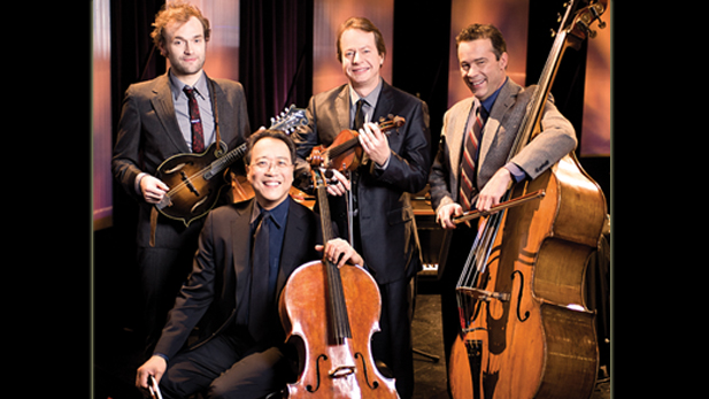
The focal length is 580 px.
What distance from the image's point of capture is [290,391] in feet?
5.43

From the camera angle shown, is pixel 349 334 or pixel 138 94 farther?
pixel 138 94

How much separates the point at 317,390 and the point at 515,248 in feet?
2.64

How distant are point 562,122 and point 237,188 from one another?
1582 mm

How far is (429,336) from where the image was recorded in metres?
3.51

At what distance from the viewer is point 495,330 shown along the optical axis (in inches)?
76.6

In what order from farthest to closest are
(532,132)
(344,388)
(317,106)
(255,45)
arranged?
1. (255,45)
2. (317,106)
3. (532,132)
4. (344,388)

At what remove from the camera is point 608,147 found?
11.8ft

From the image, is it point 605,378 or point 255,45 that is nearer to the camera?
point 605,378

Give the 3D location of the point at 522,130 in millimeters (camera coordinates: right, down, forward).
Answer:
(599, -246, 2064)

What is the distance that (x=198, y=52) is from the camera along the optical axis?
234 centimetres

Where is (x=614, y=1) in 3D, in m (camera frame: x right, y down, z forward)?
(0.79, -0.60, 1.76)

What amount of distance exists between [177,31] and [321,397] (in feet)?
4.95

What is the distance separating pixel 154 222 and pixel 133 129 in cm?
40

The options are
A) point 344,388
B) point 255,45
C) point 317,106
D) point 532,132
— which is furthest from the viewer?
point 255,45

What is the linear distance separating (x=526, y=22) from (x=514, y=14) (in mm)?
137

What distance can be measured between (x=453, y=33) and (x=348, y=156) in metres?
3.33

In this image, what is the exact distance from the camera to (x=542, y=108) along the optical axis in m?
2.01

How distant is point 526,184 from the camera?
2006 mm

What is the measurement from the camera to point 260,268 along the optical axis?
2.04 meters

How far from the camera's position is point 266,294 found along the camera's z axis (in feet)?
6.66

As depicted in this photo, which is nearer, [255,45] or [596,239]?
[596,239]

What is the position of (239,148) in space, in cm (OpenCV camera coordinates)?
(-48, -21, 239)
